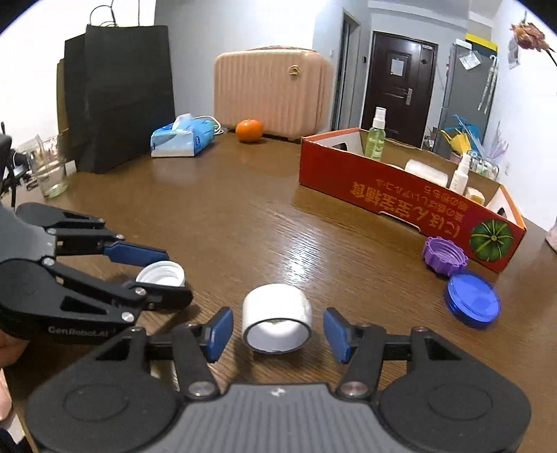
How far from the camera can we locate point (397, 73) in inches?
130.95

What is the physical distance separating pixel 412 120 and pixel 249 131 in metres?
4.376

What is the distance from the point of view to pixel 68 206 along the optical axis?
31.1 cm

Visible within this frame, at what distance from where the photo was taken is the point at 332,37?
2.303 m

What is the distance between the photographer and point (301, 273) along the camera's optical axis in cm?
22.8

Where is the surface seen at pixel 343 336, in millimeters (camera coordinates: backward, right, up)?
(-95, 24, -33)

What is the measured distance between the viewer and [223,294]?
20.2 centimetres

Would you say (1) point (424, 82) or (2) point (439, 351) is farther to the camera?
(1) point (424, 82)

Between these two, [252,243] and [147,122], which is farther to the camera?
[147,122]

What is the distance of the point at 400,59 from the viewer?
10.306ft

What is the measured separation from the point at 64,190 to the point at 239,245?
40.4 cm

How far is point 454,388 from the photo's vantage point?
48mm

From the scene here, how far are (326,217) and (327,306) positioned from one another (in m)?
0.139

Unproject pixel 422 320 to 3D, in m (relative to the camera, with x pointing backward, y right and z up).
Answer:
(-0.189, 0.119, -0.057)

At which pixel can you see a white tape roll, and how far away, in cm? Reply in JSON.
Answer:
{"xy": [277, 317], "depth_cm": 12.3}

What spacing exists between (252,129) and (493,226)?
50.6 cm

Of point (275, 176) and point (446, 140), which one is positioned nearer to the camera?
point (275, 176)

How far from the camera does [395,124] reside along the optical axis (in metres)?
3.843
